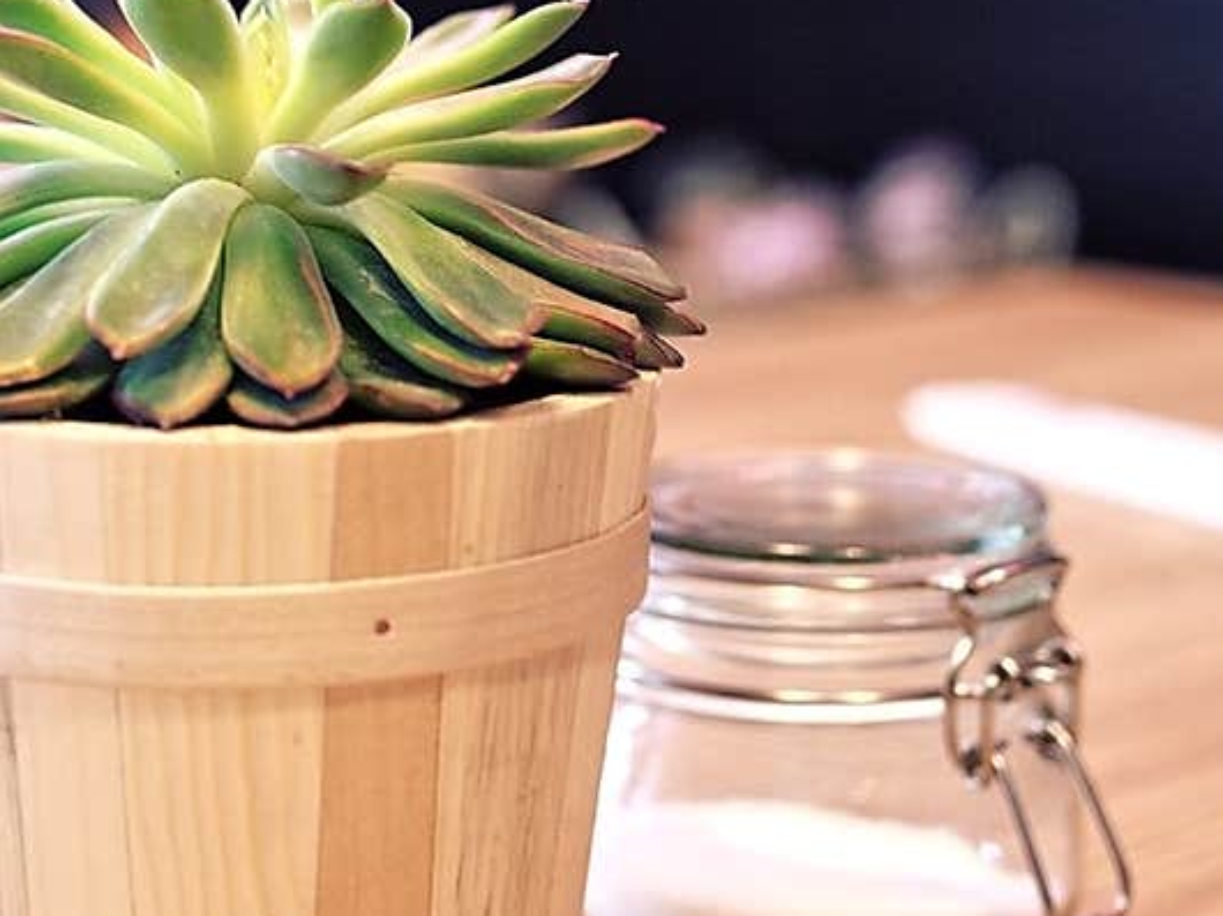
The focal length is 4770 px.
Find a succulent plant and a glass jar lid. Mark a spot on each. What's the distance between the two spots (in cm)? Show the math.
Succulent plant: at (229, 201), depth ≈ 70.0 cm
Glass jar lid: at (845, 515), depth ≈ 83.5 cm
Difference in the image plane ≈ 11.2 cm
Depth difference = 83.5 − 70.0 = 13.5 cm
Distance = √(difference in the image plane² + depth difference²) = √(11.2² + 13.5²) = 17.5 cm
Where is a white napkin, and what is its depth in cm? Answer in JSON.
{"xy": [1166, 462], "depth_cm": 126.9}
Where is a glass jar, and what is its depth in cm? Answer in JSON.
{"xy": [845, 755], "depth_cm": 81.1}
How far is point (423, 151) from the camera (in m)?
0.713
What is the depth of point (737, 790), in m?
0.816
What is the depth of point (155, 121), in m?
0.708
